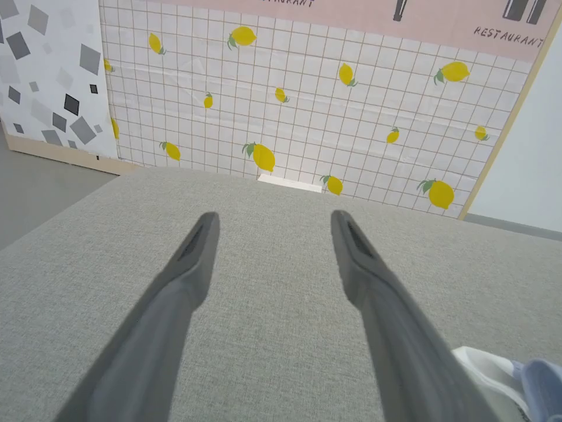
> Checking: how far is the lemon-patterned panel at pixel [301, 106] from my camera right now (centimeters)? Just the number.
87.9
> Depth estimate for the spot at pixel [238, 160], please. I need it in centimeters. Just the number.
100.8
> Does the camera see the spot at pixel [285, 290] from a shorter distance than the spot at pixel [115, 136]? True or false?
true
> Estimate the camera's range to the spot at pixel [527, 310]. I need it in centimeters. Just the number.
29.3
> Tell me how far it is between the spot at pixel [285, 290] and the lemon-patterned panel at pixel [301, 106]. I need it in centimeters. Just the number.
73.1
